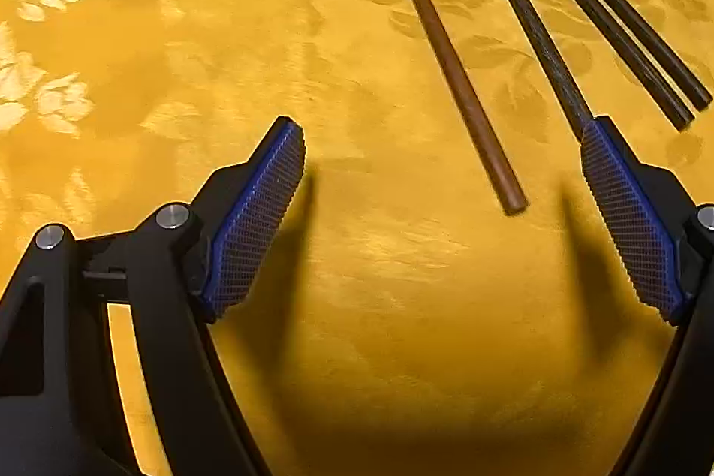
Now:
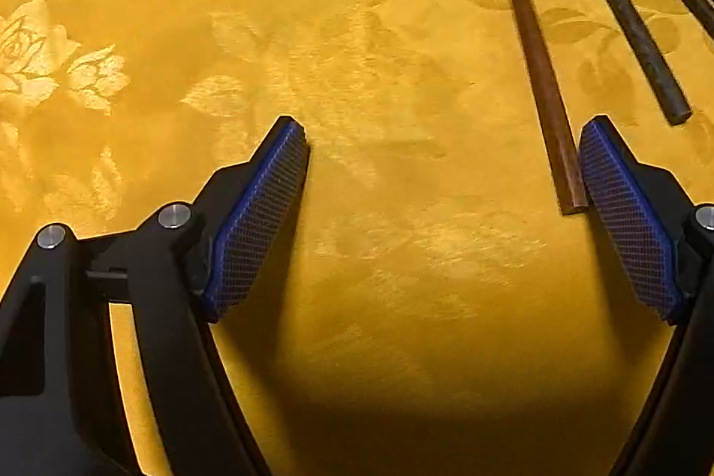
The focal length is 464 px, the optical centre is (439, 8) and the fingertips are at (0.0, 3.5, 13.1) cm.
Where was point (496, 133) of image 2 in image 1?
[419, 150]
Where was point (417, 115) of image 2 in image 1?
[350, 135]
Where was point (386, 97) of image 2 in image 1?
[323, 119]
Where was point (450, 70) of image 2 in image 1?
[379, 94]
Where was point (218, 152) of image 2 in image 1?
[178, 171]
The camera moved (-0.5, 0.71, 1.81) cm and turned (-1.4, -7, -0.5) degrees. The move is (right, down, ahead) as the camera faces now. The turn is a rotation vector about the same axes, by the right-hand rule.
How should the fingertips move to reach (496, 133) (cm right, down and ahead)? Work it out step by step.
Same point in image 1: (419, 150)
Lens distortion: too large to triangulate
Estimated depth ≈ 12.9 cm
Right of the camera = (x - centre x) × depth / focal length = (496 - 439) × 12.9 / 464 = 1.6 cm
Down from the camera = (y - centre y) × depth / focal length = (133 - 8) × 12.9 / 464 = 3.5 cm
From the fingertips = (right, down, depth) - fingertips = (1.6, 3.5, 12.9) - (0.0, 3.5, 13.1) = (1.6, 0.0, -0.2) cm
Would closing now pinch that exact spot? yes
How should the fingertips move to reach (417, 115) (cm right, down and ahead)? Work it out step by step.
Same point in image 1: (350, 135)
Lens distortion: too large to triangulate
Estimated depth ≈ 13.3 cm
Right of the camera = (x - centre x) × depth / focal length = (417 - 439) × 13.3 / 464 = -0.6 cm
Down from the camera = (y - centre y) × depth / focal length = (115 - 8) × 13.3 / 464 = 3.1 cm
From the fingertips = (right, down, depth) - fingertips = (-0.6, 3.1, 13.3) - (0.0, 3.5, 13.1) = (-0.6, -0.4, 0.2) cm
Would closing now pinch that exact spot? yes
